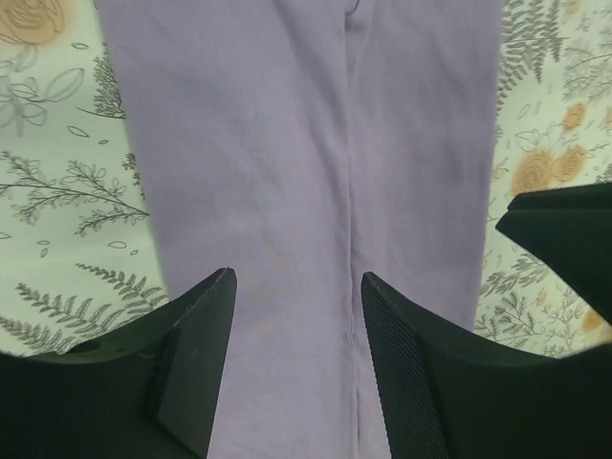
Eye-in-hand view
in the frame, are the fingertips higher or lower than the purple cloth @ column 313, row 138 lower
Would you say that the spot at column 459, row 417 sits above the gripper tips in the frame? no
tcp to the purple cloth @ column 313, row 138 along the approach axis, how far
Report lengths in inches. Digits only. 3.6
